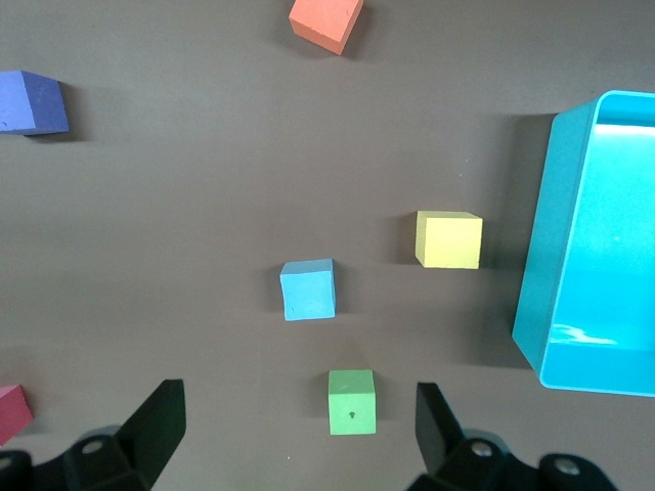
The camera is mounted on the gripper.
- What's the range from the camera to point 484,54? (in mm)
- Close to 465 mm.
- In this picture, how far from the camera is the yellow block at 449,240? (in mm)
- The yellow block at 449,240 sits about 454 mm away.
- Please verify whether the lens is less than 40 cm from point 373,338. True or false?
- False.
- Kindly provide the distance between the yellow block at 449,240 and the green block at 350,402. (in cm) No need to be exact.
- That's roughly 24 cm.
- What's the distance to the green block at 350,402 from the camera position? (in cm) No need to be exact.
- About 51 cm.
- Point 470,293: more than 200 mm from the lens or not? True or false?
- True.
